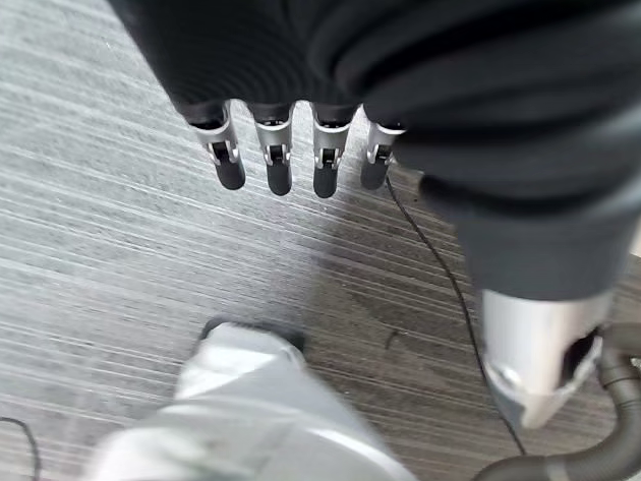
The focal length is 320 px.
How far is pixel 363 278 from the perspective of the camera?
2.191ft

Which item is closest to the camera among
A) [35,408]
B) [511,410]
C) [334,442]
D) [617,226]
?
[617,226]

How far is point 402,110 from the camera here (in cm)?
6.4

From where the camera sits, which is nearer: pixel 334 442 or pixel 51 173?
pixel 334 442

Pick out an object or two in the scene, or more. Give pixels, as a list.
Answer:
- grey striped floor (84, 230)

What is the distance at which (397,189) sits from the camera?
0.707 metres

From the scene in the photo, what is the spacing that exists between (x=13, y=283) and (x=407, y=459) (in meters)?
0.810

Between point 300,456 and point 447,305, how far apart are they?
1.848 feet

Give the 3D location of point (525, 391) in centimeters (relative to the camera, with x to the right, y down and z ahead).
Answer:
(8.2, 6.0, 12.3)

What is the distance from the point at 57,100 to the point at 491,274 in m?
0.793

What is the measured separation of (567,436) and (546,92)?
95.1cm

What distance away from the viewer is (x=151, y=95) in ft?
2.108

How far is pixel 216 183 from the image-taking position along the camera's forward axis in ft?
2.106

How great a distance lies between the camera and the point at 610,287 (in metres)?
0.087

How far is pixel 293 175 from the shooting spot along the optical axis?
67.2 centimetres

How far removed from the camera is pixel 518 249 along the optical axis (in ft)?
0.253

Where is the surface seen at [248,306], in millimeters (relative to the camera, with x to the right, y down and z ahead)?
(-140, 130, 620)

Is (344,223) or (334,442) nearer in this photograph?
(334,442)
